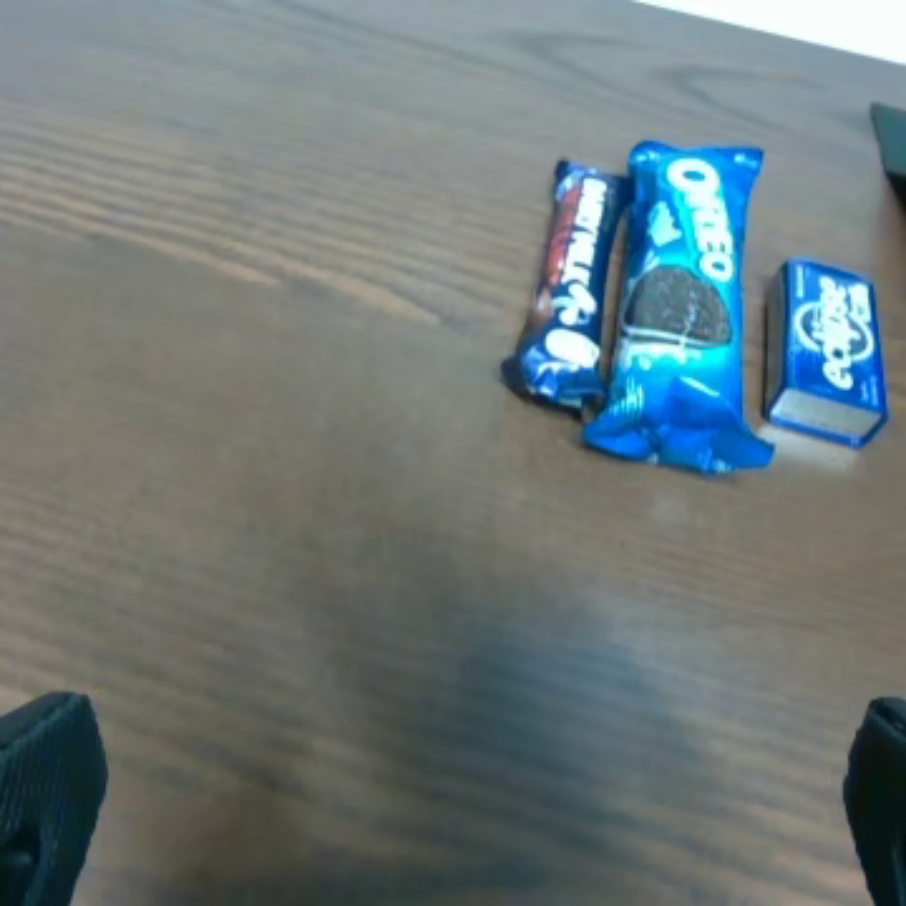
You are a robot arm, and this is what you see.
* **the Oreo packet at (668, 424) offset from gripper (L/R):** 6.4 cm to the right.
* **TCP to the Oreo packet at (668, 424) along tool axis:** 16.8 cm.
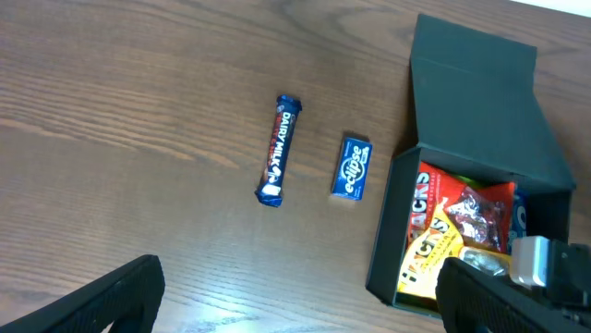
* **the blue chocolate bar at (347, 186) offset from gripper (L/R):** 6.5 cm to the right.
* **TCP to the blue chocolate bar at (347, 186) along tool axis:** 26.8 cm.
